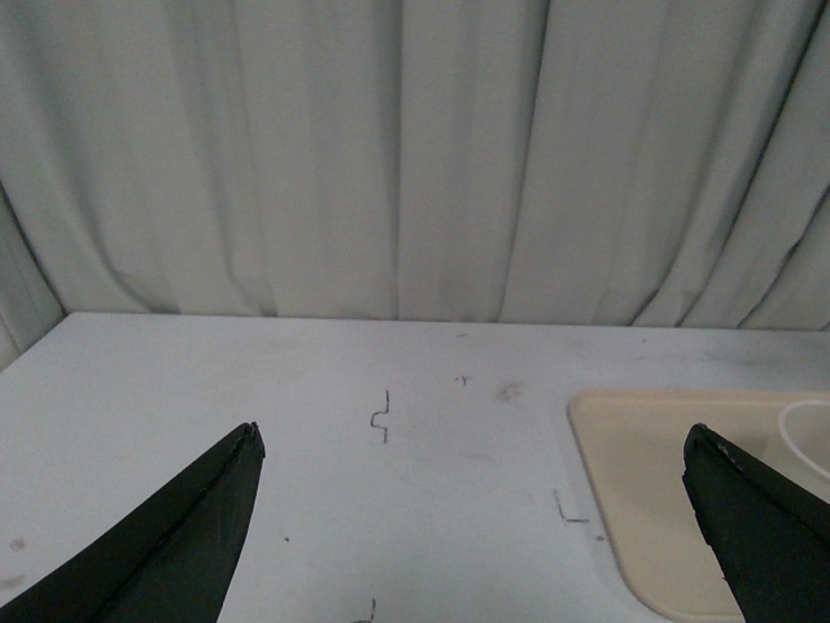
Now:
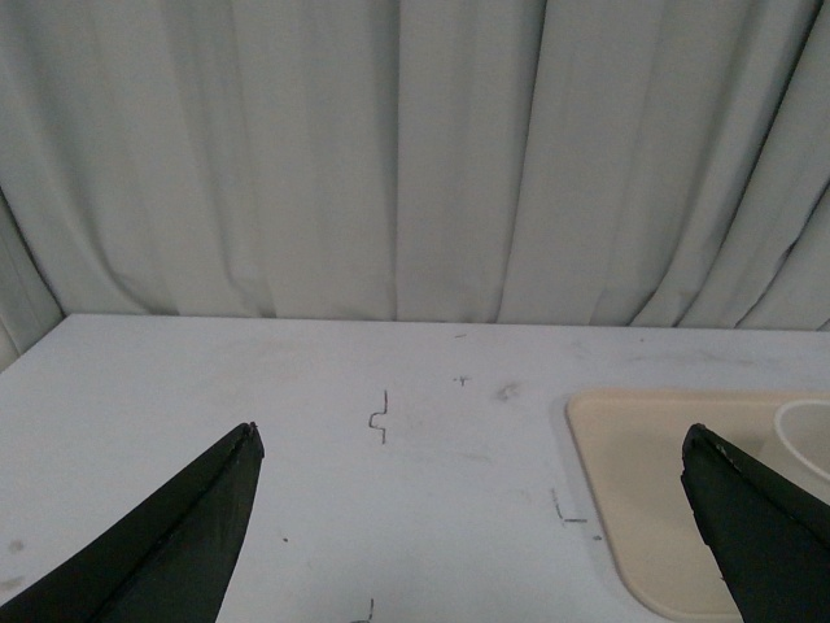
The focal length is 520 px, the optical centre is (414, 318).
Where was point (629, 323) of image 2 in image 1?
[631, 323]
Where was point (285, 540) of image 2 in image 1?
[287, 540]
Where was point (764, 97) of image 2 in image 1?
[768, 97]
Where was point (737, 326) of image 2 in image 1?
[739, 326]
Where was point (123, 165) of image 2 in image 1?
[125, 163]
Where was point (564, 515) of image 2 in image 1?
[566, 516]
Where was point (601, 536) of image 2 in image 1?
[603, 536]
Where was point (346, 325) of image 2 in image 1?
[348, 324]
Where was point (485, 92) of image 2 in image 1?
[488, 91]
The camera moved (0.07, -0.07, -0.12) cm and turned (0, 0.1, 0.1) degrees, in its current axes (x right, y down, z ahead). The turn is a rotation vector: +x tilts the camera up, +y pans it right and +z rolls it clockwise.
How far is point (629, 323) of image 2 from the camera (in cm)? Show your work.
Same point in image 1: (631, 323)
Lens distortion: small
Without the rotation = (631, 323) rotated by (0, -0.1, -0.1) degrees = (630, 323)
Shift in x = 630 - 629 = 1 px, too small to triangulate
Depth ≈ 62.2 cm
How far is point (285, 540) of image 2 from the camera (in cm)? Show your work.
Same point in image 1: (287, 540)
Lens distortion: small
Without the rotation = (287, 540) rotated by (0, -0.1, -0.1) degrees = (286, 540)
Shift in x = 286 - 285 = 1 px, too small to triangulate
Depth ≈ 36.3 cm
